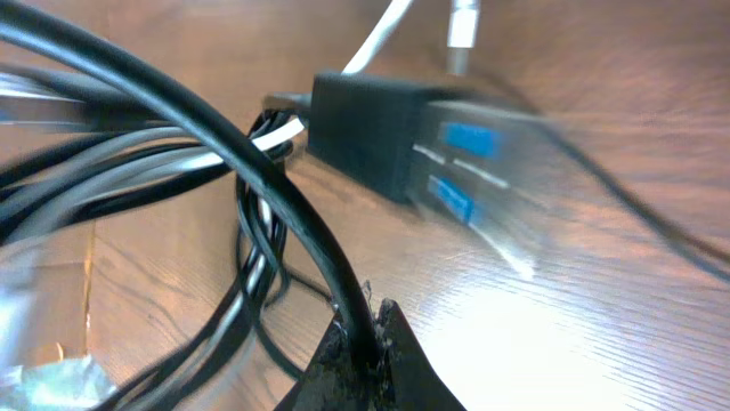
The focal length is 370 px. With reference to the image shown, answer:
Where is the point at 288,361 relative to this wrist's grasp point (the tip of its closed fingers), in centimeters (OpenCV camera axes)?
(-8.0, 13.7, 30.9)

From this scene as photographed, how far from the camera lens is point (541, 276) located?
0.248m

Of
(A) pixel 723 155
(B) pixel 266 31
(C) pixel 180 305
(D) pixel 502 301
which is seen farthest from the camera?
(C) pixel 180 305

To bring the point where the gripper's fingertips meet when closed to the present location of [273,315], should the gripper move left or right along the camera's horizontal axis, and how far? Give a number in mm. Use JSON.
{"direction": "left", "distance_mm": 100}

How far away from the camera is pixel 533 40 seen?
252 mm

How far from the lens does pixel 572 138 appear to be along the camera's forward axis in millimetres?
238

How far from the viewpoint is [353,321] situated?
79mm

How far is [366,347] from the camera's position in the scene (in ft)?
0.245

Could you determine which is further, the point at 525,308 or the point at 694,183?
the point at 525,308

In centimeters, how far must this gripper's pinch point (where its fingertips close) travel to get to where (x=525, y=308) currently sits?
19.9

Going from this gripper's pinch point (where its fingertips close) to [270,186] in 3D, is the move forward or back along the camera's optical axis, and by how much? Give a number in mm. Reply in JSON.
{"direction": "back", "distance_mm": 17}

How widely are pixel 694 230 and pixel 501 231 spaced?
104mm

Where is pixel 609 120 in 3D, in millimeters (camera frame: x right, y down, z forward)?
(152, -51, 226)

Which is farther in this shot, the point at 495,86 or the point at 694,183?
the point at 495,86

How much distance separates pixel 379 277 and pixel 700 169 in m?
0.230

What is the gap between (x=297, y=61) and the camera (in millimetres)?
397

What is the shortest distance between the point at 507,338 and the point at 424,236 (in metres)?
0.095

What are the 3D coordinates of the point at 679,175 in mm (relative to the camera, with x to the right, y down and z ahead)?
(178, -16, 205)

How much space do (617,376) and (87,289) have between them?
0.966 metres

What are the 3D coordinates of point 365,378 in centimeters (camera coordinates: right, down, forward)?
(0.1, 3.1, 6.5)

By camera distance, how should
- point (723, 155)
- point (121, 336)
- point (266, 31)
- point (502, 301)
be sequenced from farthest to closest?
point (121, 336)
point (266, 31)
point (502, 301)
point (723, 155)

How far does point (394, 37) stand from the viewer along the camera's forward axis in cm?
32.2

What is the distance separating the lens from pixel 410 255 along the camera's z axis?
1.020 ft

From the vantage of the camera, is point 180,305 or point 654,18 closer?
point 654,18

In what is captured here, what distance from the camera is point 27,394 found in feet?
2.538

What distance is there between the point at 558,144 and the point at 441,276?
12.8 centimetres

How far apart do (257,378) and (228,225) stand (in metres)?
0.189
